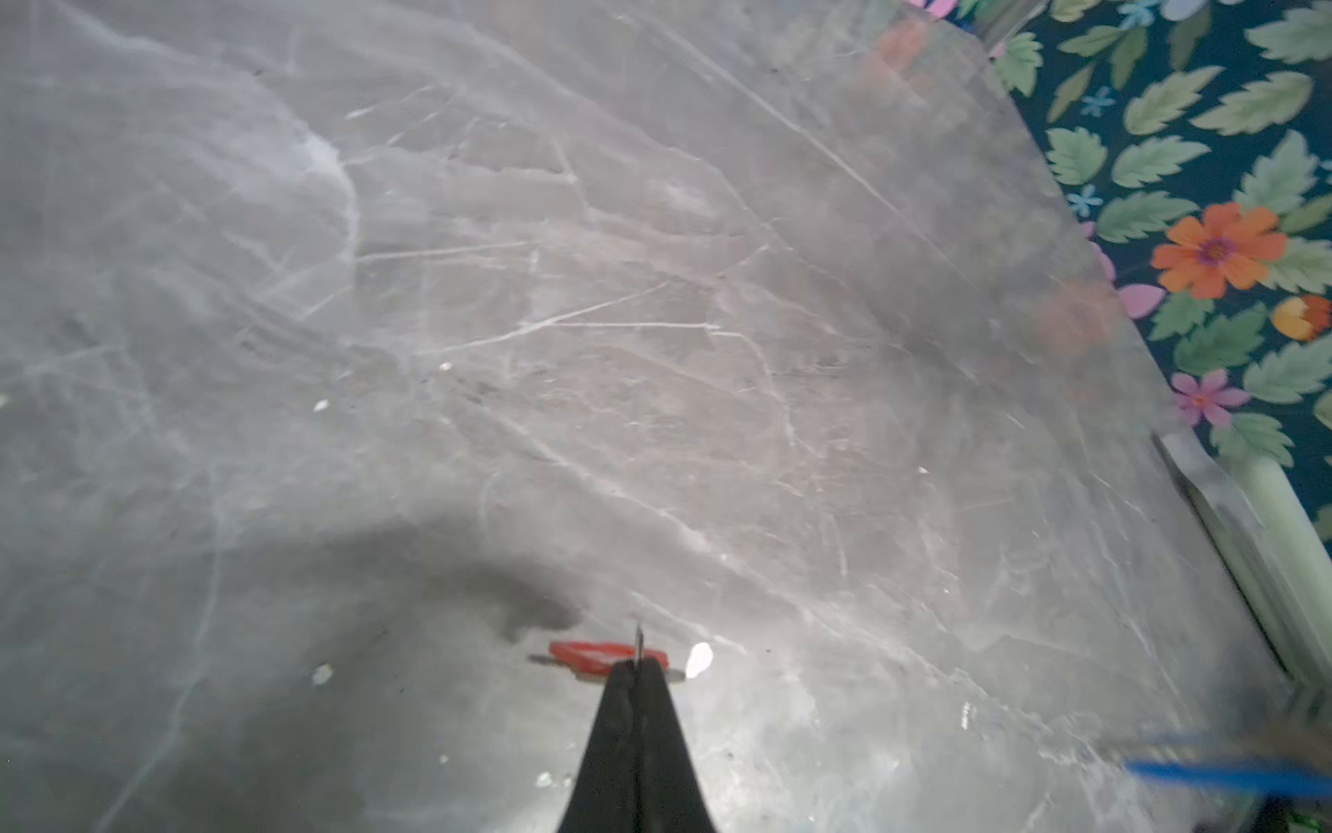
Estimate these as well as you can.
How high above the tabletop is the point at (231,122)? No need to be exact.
0mm.

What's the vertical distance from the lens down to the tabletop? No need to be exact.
164mm.

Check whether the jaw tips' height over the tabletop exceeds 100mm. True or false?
False.

